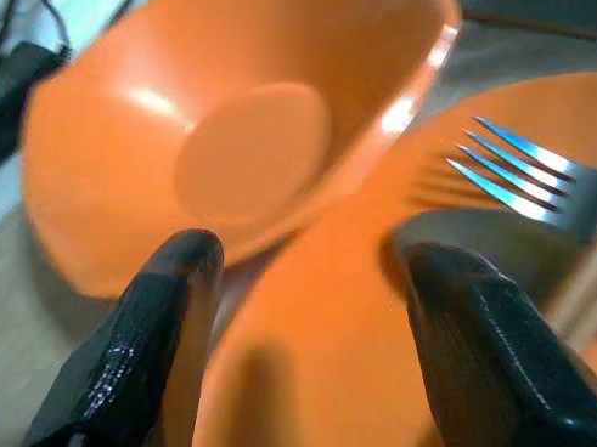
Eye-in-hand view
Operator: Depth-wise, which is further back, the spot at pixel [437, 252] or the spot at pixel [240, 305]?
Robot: spot at pixel [240, 305]
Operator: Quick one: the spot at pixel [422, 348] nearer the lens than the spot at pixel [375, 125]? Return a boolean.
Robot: True
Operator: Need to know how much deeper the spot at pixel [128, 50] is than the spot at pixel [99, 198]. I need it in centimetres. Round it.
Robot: 4
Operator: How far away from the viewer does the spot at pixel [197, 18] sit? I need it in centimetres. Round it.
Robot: 26
